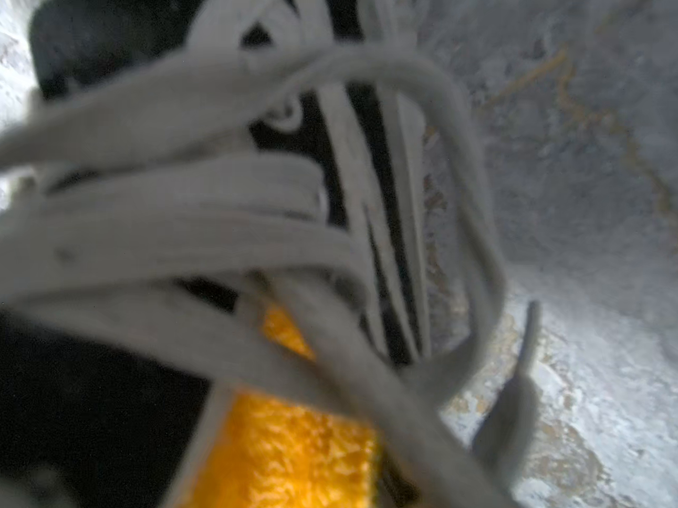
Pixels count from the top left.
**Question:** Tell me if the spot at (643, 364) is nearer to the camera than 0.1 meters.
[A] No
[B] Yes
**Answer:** [A] No

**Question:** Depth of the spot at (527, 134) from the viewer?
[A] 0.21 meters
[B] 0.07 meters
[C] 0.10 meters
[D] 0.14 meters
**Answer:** [C] 0.10 meters

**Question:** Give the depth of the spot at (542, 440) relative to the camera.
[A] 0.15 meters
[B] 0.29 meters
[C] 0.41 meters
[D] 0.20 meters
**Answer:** [A] 0.15 meters

